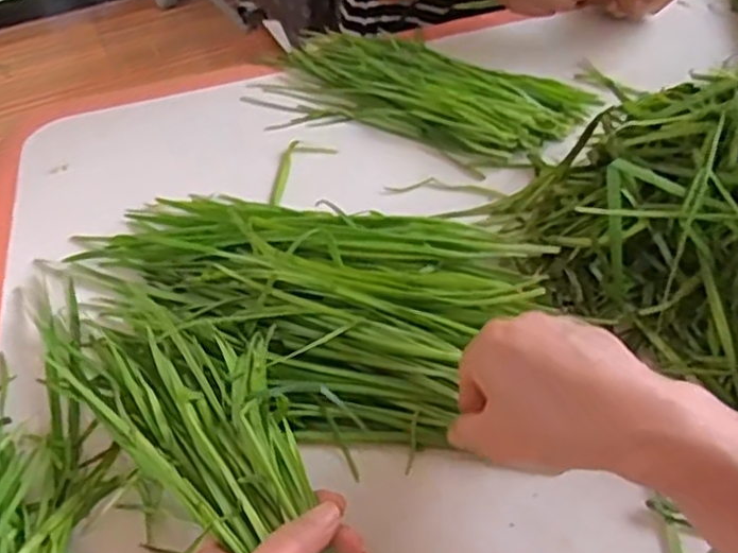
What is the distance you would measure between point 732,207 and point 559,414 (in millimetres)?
212

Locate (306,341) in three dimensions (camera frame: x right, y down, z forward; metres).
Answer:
(-0.042, 0.043, 0.490)

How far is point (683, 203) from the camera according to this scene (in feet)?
1.547

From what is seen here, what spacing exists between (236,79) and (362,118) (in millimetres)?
179

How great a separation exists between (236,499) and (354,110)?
45.3 centimetres

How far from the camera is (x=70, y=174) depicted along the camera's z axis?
69.4cm

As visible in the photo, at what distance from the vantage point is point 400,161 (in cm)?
66.8

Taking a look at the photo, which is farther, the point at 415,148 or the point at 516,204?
the point at 415,148

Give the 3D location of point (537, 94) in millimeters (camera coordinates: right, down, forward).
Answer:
(152, -164, 700)

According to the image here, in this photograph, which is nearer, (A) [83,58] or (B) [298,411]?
(B) [298,411]

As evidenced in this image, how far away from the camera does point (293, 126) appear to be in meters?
0.724

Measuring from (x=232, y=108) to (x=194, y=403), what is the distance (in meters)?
0.411

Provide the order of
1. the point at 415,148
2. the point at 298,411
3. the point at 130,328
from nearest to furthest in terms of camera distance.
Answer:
the point at 298,411 → the point at 130,328 → the point at 415,148

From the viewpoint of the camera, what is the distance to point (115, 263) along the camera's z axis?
0.591 meters

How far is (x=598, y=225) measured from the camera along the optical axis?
502 millimetres

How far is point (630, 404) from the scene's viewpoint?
0.322 metres

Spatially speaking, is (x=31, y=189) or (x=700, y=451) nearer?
(x=700, y=451)

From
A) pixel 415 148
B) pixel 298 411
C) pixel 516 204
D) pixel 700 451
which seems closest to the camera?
pixel 700 451

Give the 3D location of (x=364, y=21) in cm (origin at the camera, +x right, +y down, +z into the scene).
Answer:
(-0.8, -35.4, 106.4)

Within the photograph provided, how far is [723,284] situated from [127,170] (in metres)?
0.509

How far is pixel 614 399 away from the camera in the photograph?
0.324 meters

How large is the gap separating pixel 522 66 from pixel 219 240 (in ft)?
1.406

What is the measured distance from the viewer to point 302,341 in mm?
491
